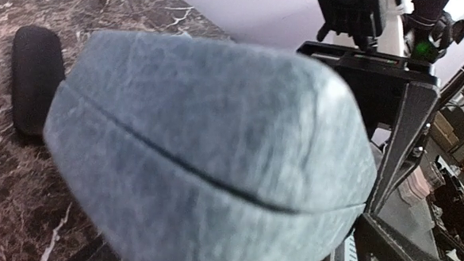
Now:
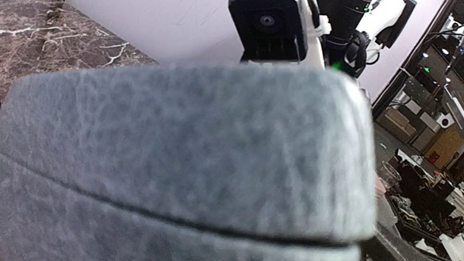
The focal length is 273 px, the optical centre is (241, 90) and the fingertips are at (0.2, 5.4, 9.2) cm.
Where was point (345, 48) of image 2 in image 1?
[430, 29]
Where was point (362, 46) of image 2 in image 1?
[448, 26]
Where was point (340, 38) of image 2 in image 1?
[425, 18]
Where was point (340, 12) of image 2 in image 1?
out of view
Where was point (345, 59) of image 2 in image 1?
[429, 39]
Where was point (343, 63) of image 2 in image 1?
[426, 43]
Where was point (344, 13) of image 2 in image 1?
out of view
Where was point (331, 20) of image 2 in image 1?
out of view
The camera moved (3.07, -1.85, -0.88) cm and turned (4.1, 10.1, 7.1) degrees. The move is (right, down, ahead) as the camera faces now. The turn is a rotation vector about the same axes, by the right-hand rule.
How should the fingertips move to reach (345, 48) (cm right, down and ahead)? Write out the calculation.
Same point in image 1: (430, 29)
Lens distortion: too large to triangulate
Estimated depth ≈ 22.6 cm
Right of the camera ≈ 9.1 cm
Down from the camera ≈ -3.7 cm
From the fingertips = (right, down, depth) - fingertips = (9.1, -3.7, 22.6) - (0.2, 5.4, 9.2) = (8.9, -9.1, 13.4) cm
Would closing now pinch that exact spot? no
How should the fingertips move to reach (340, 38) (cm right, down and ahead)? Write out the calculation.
Same point in image 1: (425, 18)
Lens distortion: too large to triangulate
Estimated depth ≈ 21.8 cm
Right of the camera ≈ 8.4 cm
Down from the camera ≈ -4.4 cm
From the fingertips = (right, down, depth) - fingertips = (8.4, -4.4, 21.8) - (0.2, 5.4, 9.2) = (8.2, -9.8, 12.6) cm
Would closing now pinch that exact spot? no
